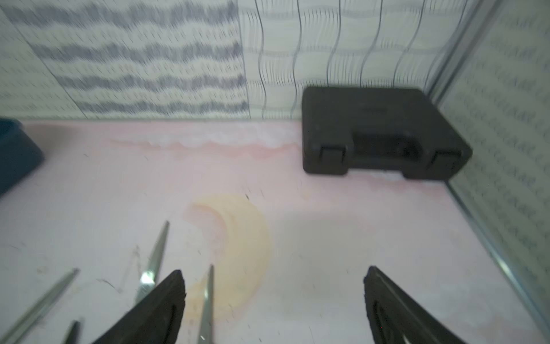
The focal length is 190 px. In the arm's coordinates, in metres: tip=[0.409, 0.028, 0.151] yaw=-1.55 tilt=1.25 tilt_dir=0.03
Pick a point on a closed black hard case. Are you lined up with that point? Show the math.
Closed black hard case: at (377, 131)
Where the gripper would land if lowered straight down: (274, 327)
Error right in the picture ≈ 0.154 m
Error up in the picture ≈ 0.211 m
Picture right, in the arm's axes = (cos(yaw), sin(yaw)) = (cos(-1.55), sin(-1.55)) = (0.021, -1.000)
Picture up, in the arm's axes = (-sin(yaw), cos(yaw)) = (1.000, 0.021)
Move = error right × picture right + error up × picture up = 0.154 × (0.021, -1.000) + 0.211 × (1.000, 0.021) = (0.214, -0.150) m
Target = tip + move = (0.409, 0.028) + (0.214, -0.150) = (0.623, -0.122) m
Distance to move = √(0.214² + (-0.150)²) = 0.261 m
Lined up (within 0.02 m)? 0.261 ≥ 0.02, so no
